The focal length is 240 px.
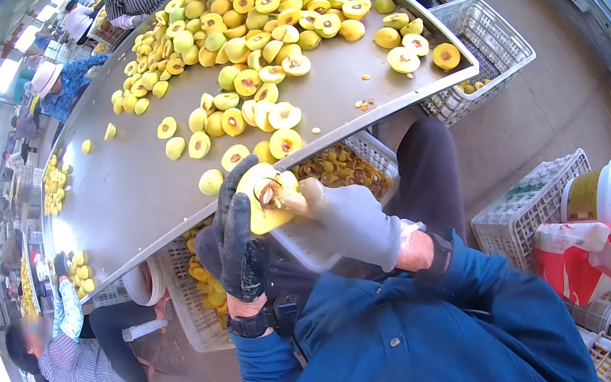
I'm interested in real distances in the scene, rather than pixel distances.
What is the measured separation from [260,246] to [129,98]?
30.30 inches

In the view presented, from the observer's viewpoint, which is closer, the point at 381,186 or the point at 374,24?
the point at 374,24

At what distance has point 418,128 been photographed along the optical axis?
1.393 ft

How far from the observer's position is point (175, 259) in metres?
0.791

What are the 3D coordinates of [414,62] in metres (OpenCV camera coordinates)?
(0.230, -0.280, 0.428)

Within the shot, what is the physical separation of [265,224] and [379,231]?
12.5cm

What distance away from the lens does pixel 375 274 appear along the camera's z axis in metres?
0.426

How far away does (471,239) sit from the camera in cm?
72.5

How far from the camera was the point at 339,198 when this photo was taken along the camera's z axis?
247 millimetres

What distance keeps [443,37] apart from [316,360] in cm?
69.0

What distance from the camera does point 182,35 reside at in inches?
21.85

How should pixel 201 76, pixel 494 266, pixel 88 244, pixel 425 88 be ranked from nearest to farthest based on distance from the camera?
pixel 494 266 → pixel 425 88 → pixel 201 76 → pixel 88 244

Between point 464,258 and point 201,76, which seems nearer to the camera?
point 464,258

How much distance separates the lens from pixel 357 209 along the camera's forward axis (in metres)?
0.249

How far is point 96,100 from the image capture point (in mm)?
798

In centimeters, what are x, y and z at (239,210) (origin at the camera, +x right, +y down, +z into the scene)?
(-6.5, 1.9, 23.0)

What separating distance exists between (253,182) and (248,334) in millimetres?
201

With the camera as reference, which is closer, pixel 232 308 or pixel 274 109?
pixel 232 308

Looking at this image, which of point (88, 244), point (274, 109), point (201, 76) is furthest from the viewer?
point (88, 244)

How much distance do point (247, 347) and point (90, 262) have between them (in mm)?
946

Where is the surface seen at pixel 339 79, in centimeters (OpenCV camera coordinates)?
(7.5, -25.3, 50.1)

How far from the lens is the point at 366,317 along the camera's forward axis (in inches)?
11.43

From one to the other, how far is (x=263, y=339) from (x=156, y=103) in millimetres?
771
